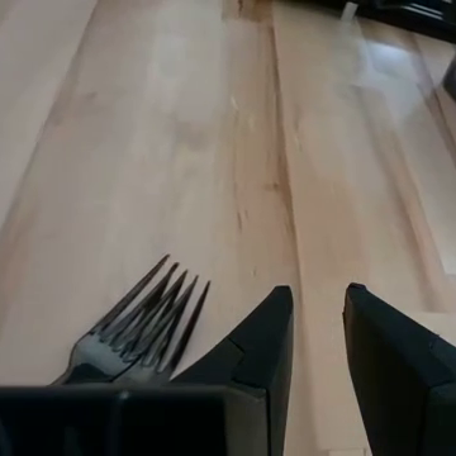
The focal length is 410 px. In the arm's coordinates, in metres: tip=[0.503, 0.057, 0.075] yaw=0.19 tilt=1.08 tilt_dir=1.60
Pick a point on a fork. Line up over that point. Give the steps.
Fork: at (129, 340)
Going straight down, the gripper lands at: (254, 396)
Error right in the picture ≈ -0.054 m
Error up in the picture ≈ 0.015 m
Picture right, in the arm's axes = (cos(yaw), sin(yaw)) = (cos(0.19), sin(0.19)) = (0.982, 0.189)
Picture up, in the arm's axes = (-sin(yaw), cos(yaw)) = (-0.189, 0.982)
Move = error right × picture right + error up × picture up = -0.054 × (0.982, 0.189) + 0.015 × (-0.189, 0.982) = (-0.056, 0.005) m
New position = tip + move = (0.503, 0.057) + (-0.056, 0.005) = (0.447, 0.062) m
Length of the move = √((-0.056)² + 0.005²) = 0.056 m
Already lined up (within 0.02 m)? 0.056 ≥ 0.02, so no
